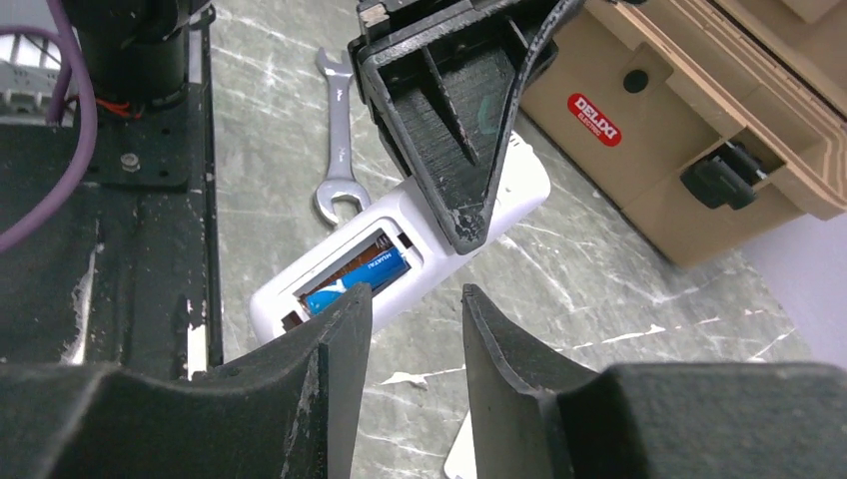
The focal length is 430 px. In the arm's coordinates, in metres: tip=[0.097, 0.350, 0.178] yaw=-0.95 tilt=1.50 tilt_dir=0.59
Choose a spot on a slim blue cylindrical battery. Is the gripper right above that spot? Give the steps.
Slim blue cylindrical battery: pixel (381, 269)
Spot straight below the gripper: (313, 408)
Offset right in the image ≈ -0.006 m, after correcting for the viewing angle (in raw pixels, the point is right of the landing spot)
Offset up in the image ≈ 0.019 m
Image right, in the arm's axes = (cos(yaw), sin(yaw)) = (cos(-0.95), sin(-0.95)) = (0.582, -0.813)
Image up, in the arm's axes = (-sin(yaw), cos(yaw)) = (0.813, 0.582)
Move = offset right × image right + offset up × image up = -0.006 × (0.582, -0.813) + 0.019 × (0.813, 0.582) = (0.012, 0.016) m
Goal = tip + move = (0.097, 0.350) + (0.012, 0.016) = (0.109, 0.366) m
Length of the move = √(0.012² + 0.016²) = 0.02000 m
Lined up (within 0.02 m)? 0.02000 ≥ 0.02, so no
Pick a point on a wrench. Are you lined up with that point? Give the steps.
Wrench: pixel (340, 187)
Spot straight below the gripper: (313, 408)
Offset right in the image ≈ -0.008 m, after correcting for the viewing angle (in raw pixels, the point is right of the landing spot)
Offset up in the image ≈ 0.178 m
Image right, in the arm's axes = (cos(yaw), sin(yaw)) = (cos(-0.95), sin(-0.95)) = (0.582, -0.813)
Image up, in the arm's axes = (-sin(yaw), cos(yaw)) = (0.813, 0.582)
Move = offset right × image right + offset up × image up = -0.008 × (0.582, -0.813) + 0.178 × (0.813, 0.582) = (0.140, 0.110) m
Goal = tip + move = (0.097, 0.350) + (0.140, 0.110) = (0.237, 0.460) m
Length of the move = √(0.140² + 0.110²) = 0.178 m
Lined up (within 0.02 m)? 0.178 ≥ 0.02, so no
